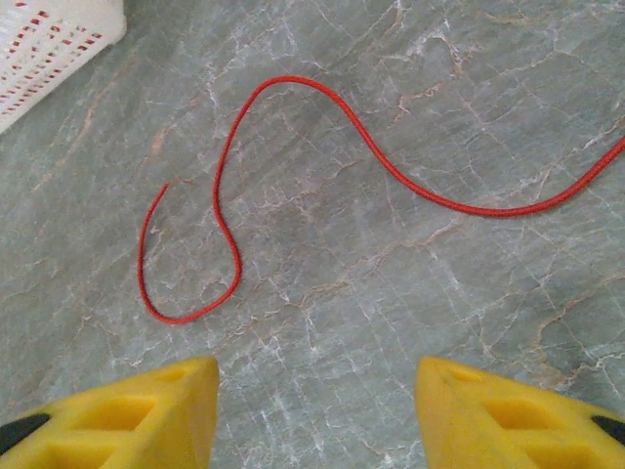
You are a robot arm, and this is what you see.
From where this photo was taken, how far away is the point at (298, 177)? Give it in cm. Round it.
22 centimetres
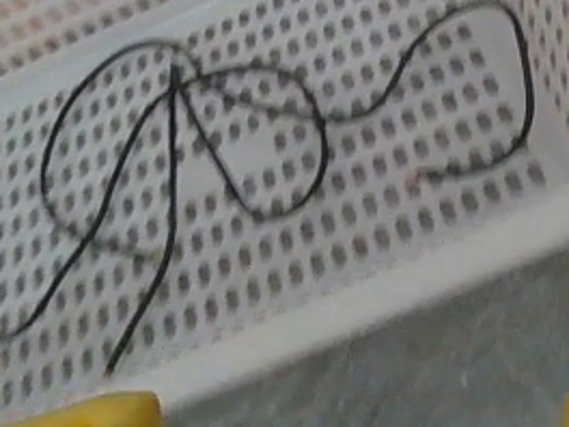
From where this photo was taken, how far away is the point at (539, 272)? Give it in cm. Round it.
32 centimetres
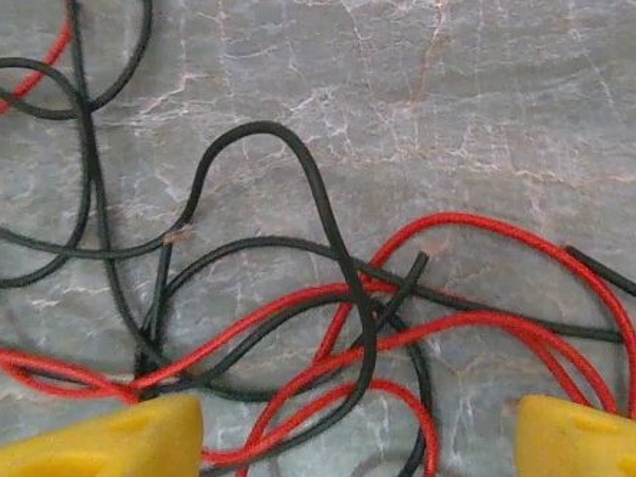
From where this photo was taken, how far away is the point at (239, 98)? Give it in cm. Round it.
18 centimetres
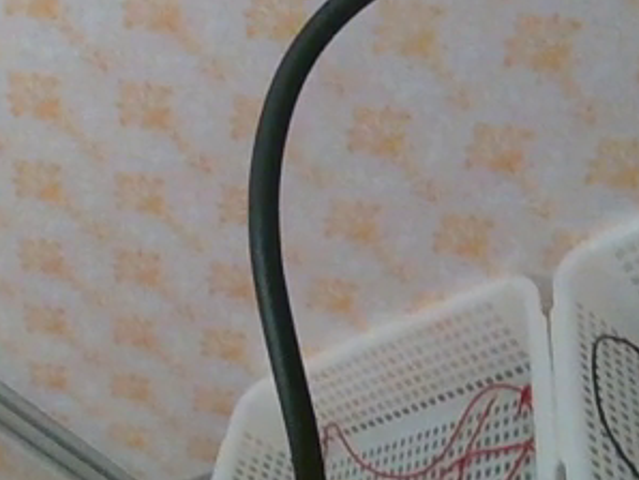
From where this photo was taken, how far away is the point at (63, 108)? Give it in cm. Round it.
69 centimetres
